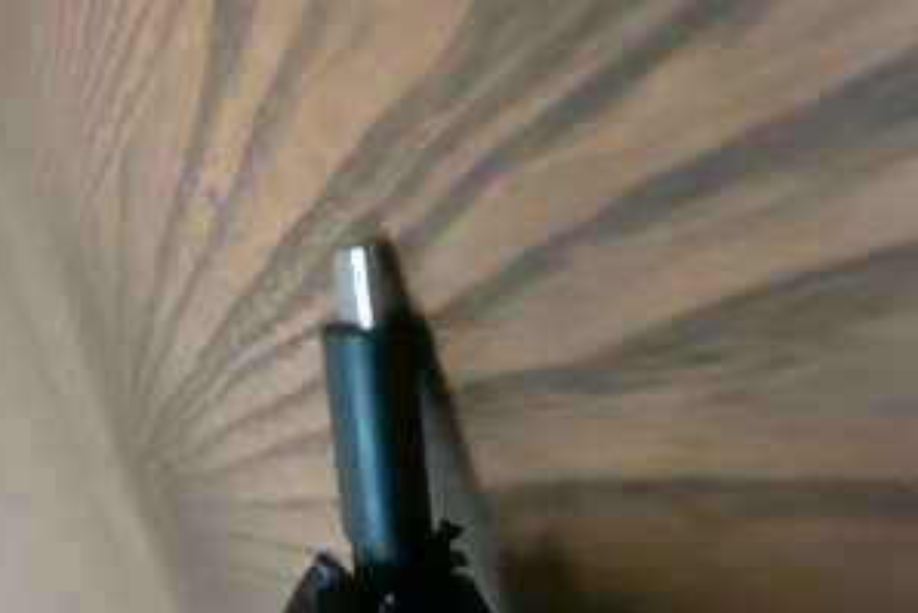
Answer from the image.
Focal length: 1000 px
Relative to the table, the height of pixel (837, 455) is 0 millimetres.
